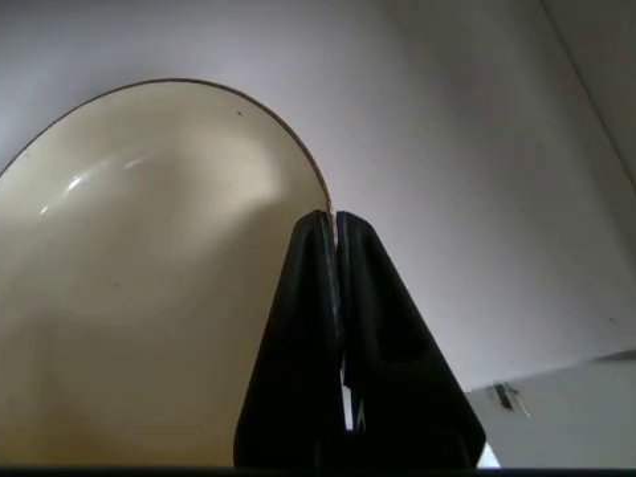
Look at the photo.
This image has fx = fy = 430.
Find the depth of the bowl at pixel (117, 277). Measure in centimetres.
Roughly 15cm
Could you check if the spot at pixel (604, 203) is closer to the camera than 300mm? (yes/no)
Yes
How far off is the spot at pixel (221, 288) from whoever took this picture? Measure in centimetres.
Roughly 15cm
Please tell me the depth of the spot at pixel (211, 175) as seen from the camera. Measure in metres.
Roughly 0.15m
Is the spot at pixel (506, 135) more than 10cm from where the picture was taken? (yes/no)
Yes
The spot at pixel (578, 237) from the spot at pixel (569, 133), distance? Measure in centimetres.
Roughly 4cm
